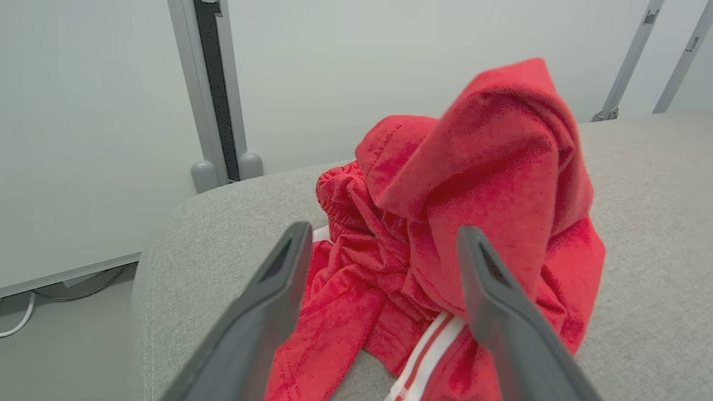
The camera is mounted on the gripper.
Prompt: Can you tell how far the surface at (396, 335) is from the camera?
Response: 22 centimeters or so.

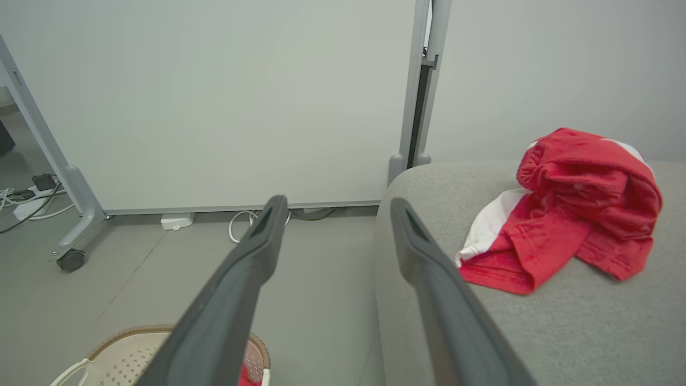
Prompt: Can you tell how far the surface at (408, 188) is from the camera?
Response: 43 centimeters or so.

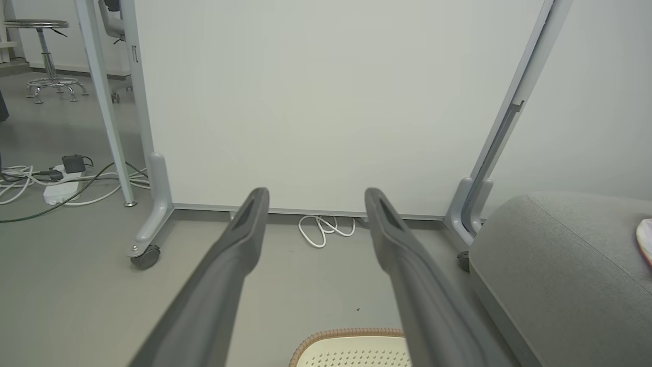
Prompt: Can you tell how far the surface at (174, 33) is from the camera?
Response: 55 centimeters or so.

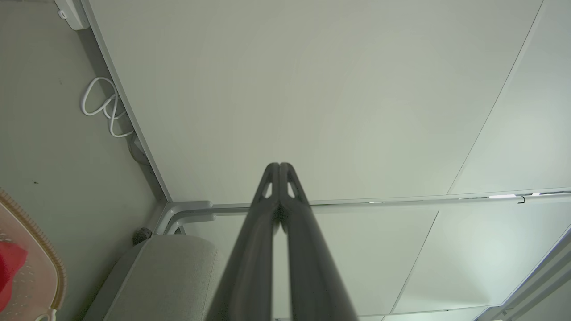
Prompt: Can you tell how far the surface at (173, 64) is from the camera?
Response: 60 centimeters or so.

